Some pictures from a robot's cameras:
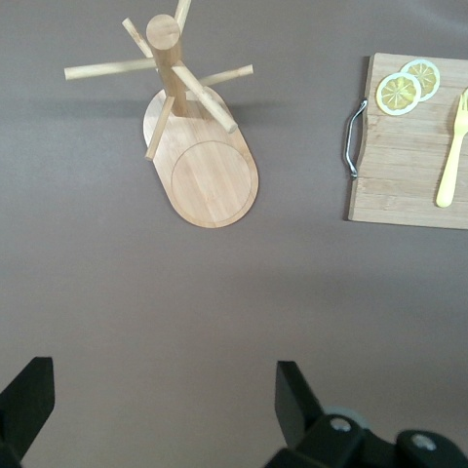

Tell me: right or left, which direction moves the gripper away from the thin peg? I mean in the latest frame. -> Right.
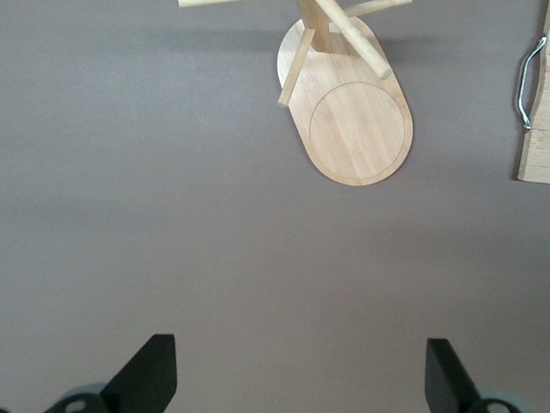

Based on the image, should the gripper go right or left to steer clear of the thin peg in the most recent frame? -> Left.
